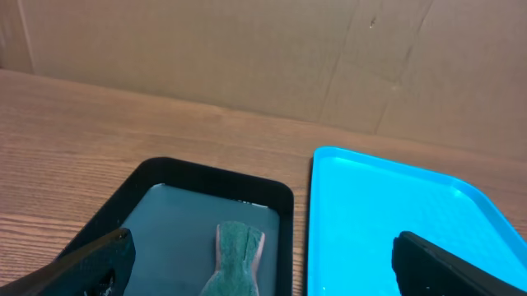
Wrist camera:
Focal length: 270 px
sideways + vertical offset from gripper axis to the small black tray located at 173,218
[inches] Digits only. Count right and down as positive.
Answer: (-4.0, 5.1)
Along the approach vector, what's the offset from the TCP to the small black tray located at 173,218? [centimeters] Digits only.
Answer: 16.4
